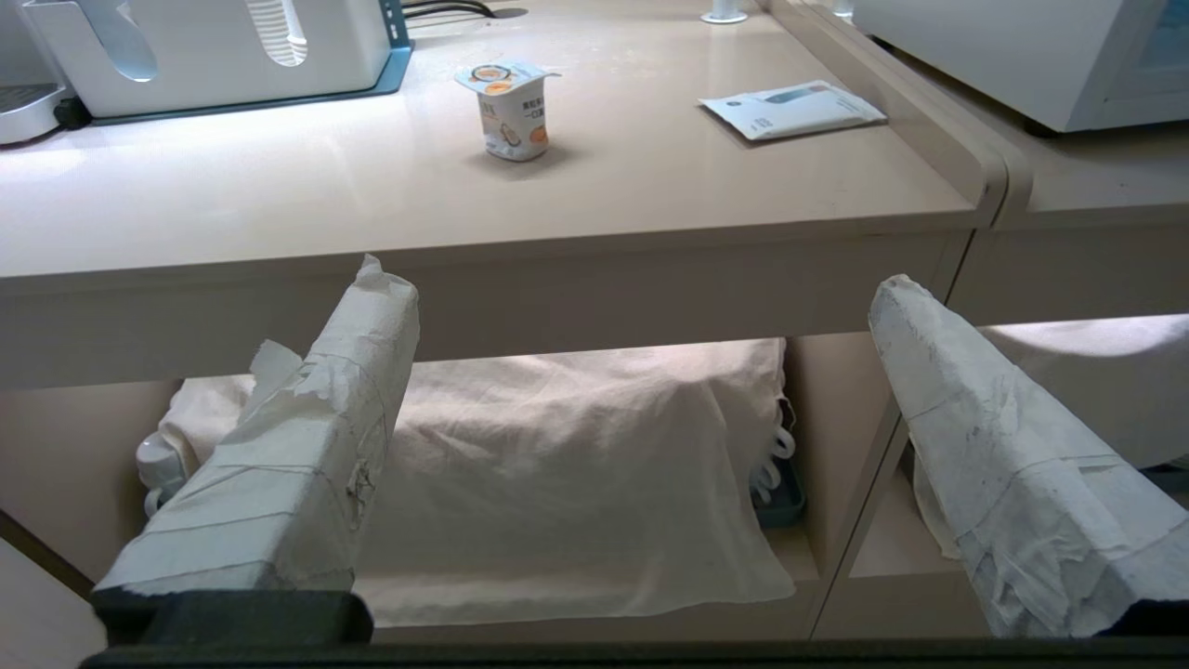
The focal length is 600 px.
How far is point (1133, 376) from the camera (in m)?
0.643
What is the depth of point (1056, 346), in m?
0.636
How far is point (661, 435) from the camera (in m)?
0.669
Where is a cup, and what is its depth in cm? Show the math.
Location: (509, 110)
Edges: (501, 61), (502, 159)
Span in the image = sqrt((502 - 501)^2 + (159 - 61)^2) = 98 px
Physical span: about 7.2 cm
Distance = focal length * physical span / span in the image = 600 * 7.2 / 98 = 44.1 cm
